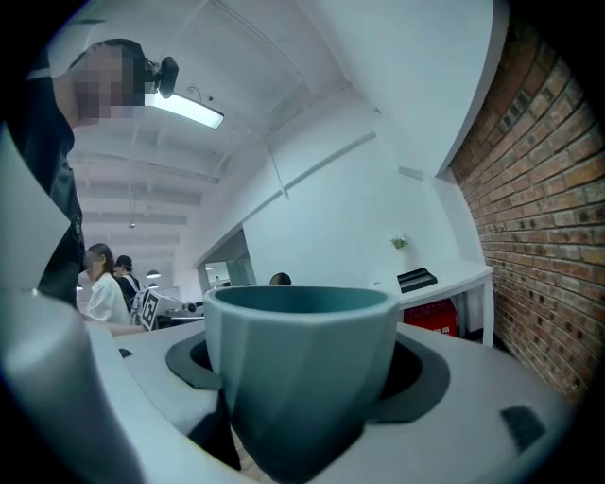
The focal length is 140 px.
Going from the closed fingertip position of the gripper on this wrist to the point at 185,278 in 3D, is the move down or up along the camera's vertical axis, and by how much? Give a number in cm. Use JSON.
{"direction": "down", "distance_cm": 128.2}

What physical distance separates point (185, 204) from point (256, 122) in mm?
2798

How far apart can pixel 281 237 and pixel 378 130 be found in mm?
1598

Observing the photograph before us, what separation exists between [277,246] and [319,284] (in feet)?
2.44

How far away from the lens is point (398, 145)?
949mm

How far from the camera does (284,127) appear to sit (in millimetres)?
1713

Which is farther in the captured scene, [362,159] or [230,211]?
[230,211]

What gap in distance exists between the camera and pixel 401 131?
3.002 feet

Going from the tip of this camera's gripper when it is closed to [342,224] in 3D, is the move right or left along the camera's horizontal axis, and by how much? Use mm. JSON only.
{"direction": "right", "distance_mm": 407}

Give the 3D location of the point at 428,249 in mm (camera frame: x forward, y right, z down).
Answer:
(988, 1071, 52)

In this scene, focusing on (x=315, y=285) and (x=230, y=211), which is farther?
(x=230, y=211)

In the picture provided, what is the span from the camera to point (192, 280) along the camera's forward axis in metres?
4.26

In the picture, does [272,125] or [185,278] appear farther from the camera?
[185,278]

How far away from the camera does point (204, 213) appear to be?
10.134 feet

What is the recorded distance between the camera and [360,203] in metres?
1.30

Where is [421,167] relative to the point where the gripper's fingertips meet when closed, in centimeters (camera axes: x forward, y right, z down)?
(76.5, 95.1, -65.5)

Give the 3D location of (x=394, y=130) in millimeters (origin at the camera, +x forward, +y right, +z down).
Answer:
(946, 814, -997)

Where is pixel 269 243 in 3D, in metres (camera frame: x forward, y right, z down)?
(1.950, -0.458, 0.006)

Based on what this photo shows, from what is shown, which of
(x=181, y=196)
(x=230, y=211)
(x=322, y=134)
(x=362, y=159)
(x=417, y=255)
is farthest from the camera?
(x=181, y=196)

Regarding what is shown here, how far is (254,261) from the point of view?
2131 millimetres

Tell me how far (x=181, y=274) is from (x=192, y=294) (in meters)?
0.97

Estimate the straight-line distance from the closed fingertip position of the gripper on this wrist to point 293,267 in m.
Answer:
1.66

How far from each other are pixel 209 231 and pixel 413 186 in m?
3.65

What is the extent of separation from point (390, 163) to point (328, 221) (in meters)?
0.85

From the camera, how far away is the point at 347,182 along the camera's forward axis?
1.36 meters

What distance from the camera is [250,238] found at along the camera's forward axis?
218.8cm

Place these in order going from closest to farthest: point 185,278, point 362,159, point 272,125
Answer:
point 362,159 < point 272,125 < point 185,278
